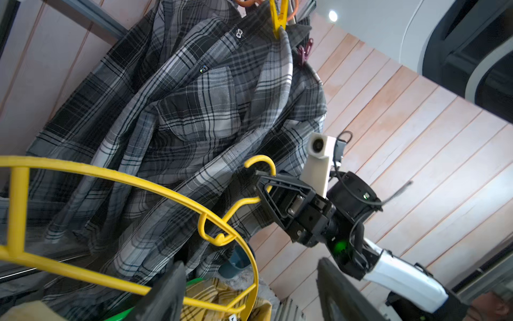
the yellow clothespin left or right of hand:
right
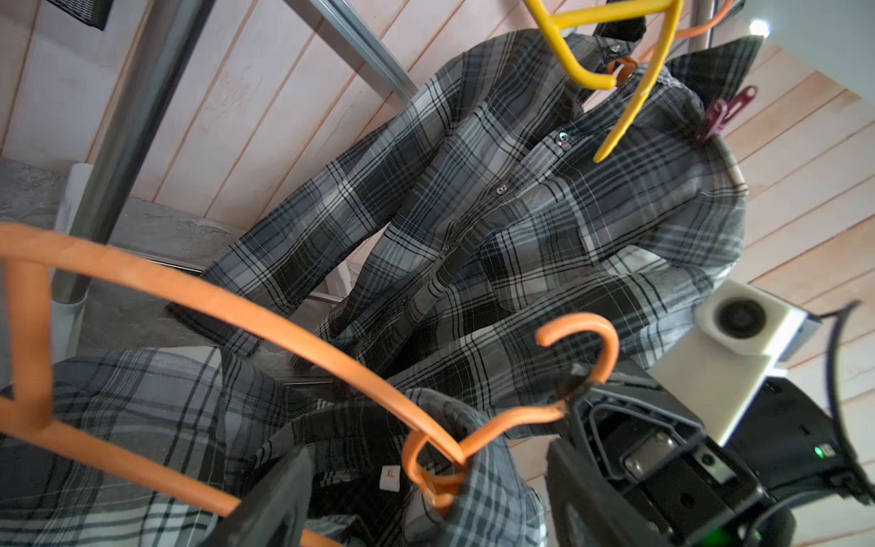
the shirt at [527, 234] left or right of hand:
right
